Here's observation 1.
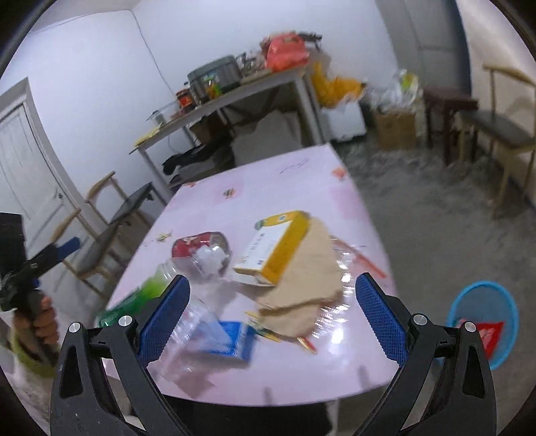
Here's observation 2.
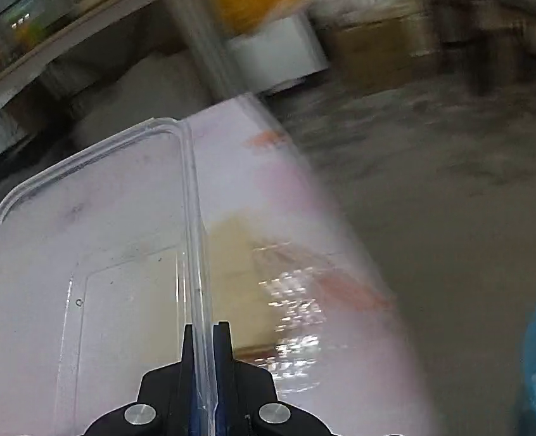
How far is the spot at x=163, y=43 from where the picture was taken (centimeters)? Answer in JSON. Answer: {"estimate_cm": 158.3}
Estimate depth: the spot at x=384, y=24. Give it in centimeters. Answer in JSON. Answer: {"estimate_cm": 125.6}
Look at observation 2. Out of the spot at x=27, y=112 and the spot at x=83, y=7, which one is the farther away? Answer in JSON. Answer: {"estimate": "spot at x=27, y=112"}
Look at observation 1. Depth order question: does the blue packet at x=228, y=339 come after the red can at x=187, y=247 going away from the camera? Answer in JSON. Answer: {"estimate": false}
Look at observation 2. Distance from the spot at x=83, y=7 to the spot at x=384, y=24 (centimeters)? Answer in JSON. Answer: {"estimate_cm": 100.8}
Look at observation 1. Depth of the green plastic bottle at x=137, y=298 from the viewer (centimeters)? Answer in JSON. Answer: {"estimate_cm": 19.8}
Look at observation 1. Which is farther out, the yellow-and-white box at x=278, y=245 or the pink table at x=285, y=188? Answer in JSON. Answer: {"estimate": "pink table"}
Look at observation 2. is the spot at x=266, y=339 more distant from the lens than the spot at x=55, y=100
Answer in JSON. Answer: {"estimate": false}
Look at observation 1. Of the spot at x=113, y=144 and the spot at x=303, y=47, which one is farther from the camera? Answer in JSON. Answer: {"estimate": "spot at x=113, y=144"}
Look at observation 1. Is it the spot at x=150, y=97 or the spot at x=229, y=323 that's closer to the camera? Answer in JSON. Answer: {"estimate": "spot at x=229, y=323"}
